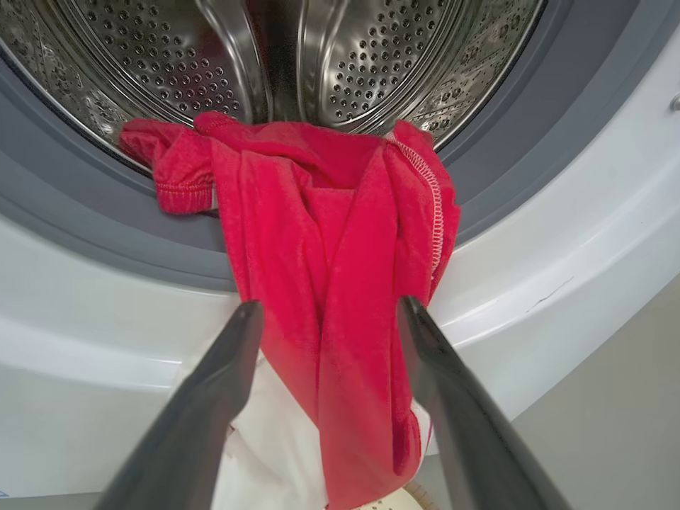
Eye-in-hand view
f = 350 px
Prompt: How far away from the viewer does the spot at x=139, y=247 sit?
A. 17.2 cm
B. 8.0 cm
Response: A

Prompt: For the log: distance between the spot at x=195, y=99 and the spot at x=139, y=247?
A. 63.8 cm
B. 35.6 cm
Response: B

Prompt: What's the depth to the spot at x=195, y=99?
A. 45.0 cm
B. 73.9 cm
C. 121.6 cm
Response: A

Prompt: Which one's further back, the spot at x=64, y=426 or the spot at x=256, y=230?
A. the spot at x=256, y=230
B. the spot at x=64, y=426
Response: B

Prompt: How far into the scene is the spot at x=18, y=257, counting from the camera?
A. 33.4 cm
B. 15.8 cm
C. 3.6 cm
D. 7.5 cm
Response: B

